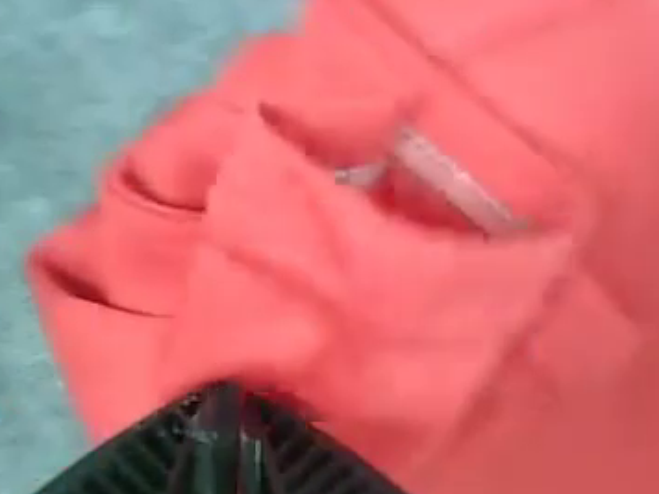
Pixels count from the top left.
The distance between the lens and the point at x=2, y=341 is 7 in.
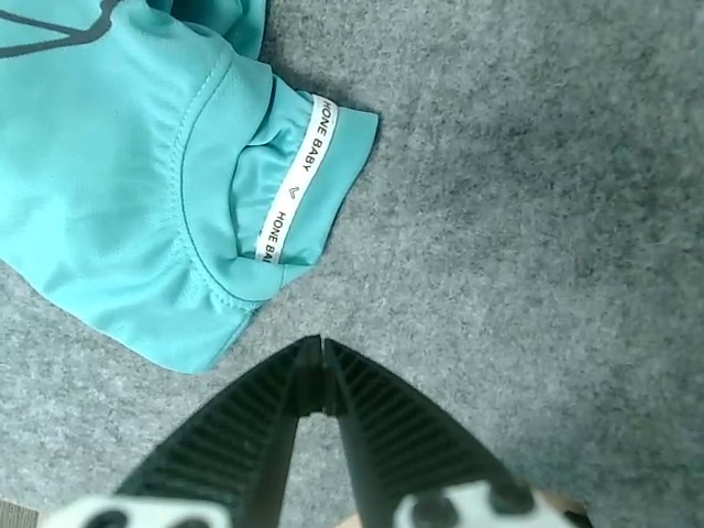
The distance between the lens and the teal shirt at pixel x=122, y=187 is 7 in.
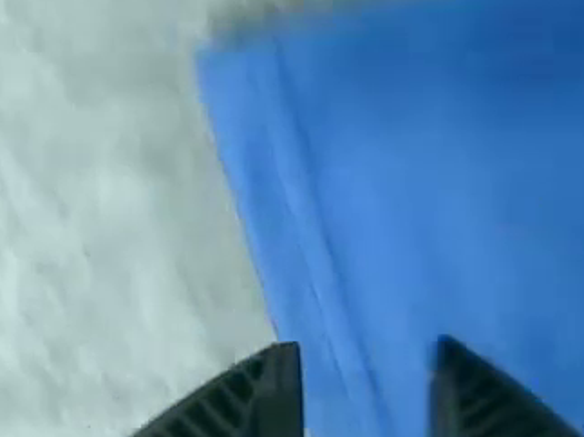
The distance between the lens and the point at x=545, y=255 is 7 in.
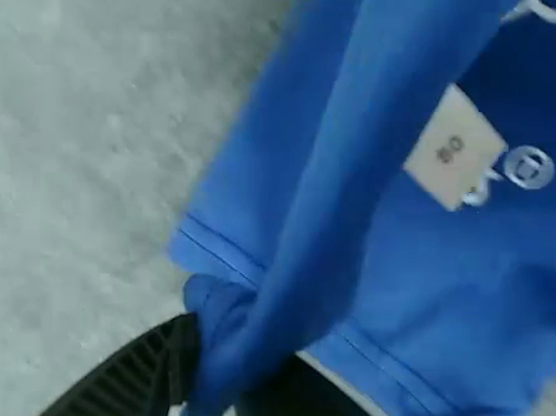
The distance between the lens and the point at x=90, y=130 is 10 in.
